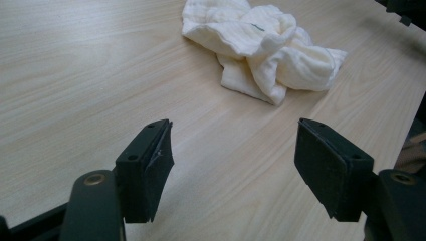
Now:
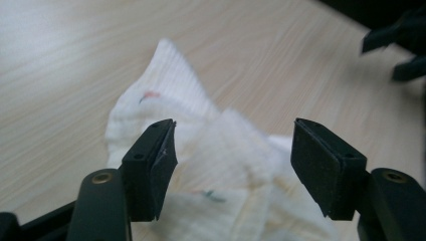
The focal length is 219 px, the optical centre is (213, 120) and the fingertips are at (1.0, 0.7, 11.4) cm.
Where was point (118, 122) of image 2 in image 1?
[192, 5]
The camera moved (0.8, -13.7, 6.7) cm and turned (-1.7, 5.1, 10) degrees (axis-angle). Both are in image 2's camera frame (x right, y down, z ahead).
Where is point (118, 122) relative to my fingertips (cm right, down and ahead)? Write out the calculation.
In image 1: (192, 5)
Lens distortion: small
With the camera's turn undone = (192, 5) rotated by (1.7, -5.1, -10) degrees = (151, 2)
Shift in y = 2 - 122 = -120 px
Pixels from centre = 2 - 120 = -118 px
Depth = (focal length * move down - pixels from centre * move ahead) / shift = (219 * (-13.7) - (-118) * 6.7) / (-120) = (-3000.3 - (-790.6)) / (-120) = -2209.7 / (-120) = 18.4 cm
Right of the camera = (x - centre x) * depth / focal length = (118 - 213) * 18.4 / 219 = -8.0 cm
Down from the camera = (y - centre y) * depth / focal length = (122 - 120) * 18.4 / 219 = 0.2 cm
From the fingertips = (right, down, depth) - fingertips = (-8.0, 0.2, 18.4) - (1.0, 0.7, 11.4) = (-9.0, -0.5, 7.0) cm
If I closed now, would that point be between the fingertips? no
